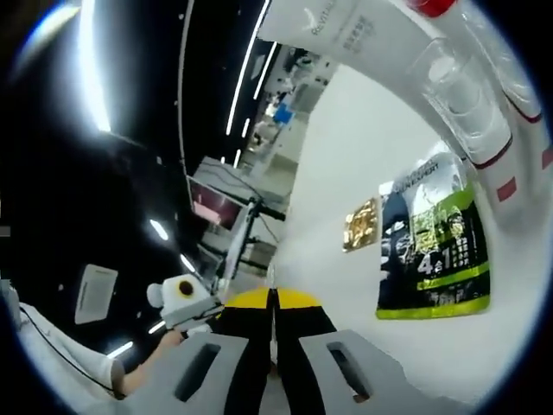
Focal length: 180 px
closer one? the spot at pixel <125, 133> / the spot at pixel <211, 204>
the spot at pixel <211, 204>

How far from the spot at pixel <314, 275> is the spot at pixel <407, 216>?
around 19.9 centimetres

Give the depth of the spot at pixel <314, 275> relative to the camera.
around 30.5 centimetres

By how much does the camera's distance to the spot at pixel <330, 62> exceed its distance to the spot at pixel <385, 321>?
around 142.9 centimetres

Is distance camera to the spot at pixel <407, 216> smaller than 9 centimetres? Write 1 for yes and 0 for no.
0

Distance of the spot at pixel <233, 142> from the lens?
around 515.0 centimetres

